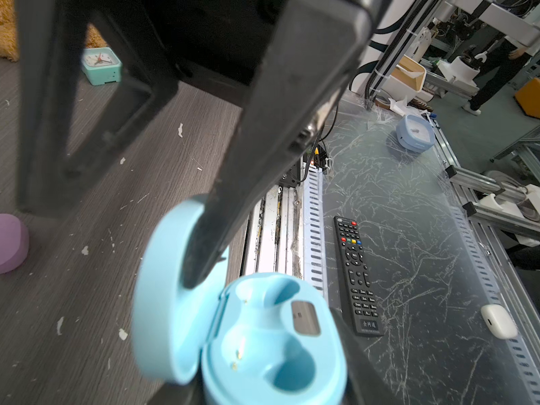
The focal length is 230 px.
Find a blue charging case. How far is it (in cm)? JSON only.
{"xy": [414, 132], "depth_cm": 62.3}
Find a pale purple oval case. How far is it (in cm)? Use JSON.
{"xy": [7, 242], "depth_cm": 23.5}
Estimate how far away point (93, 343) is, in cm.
23.2
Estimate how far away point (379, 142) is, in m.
0.605
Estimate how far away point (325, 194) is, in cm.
44.3
